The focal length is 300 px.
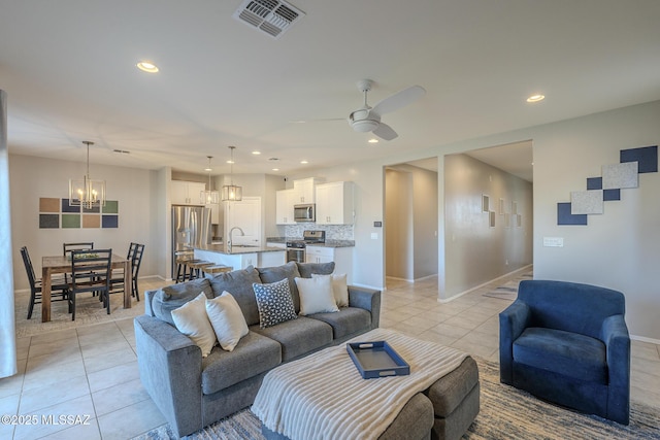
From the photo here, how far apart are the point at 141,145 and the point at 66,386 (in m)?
3.85

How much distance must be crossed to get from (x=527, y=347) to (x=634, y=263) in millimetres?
2287

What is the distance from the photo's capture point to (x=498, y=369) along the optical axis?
2883 millimetres

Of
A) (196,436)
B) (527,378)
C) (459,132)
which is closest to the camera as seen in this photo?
(196,436)

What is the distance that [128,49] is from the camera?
233 cm

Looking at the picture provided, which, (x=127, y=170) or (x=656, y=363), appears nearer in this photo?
(x=656, y=363)

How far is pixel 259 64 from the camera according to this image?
2564 mm

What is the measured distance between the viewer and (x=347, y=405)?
1.55 meters

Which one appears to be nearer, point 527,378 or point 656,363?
point 527,378

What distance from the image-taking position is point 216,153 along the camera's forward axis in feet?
18.8

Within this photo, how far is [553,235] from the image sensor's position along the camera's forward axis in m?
4.06

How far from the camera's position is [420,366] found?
1.97 m

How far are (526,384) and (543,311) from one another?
0.77 metres

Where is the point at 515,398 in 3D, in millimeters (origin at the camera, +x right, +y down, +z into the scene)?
(1473, 1420, 2416)

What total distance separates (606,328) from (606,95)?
8.05 ft

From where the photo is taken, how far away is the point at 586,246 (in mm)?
3812

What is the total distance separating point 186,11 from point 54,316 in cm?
490

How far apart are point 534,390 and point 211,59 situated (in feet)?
12.2

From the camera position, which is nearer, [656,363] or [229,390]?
[229,390]

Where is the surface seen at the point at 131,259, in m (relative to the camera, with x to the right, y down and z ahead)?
(-3.83, 0.76, 5.86)

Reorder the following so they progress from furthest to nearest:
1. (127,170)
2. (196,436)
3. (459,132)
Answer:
(127,170)
(459,132)
(196,436)

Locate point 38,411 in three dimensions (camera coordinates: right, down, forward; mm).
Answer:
(-2191, 1442, 2283)

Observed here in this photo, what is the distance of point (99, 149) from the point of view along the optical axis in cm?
553
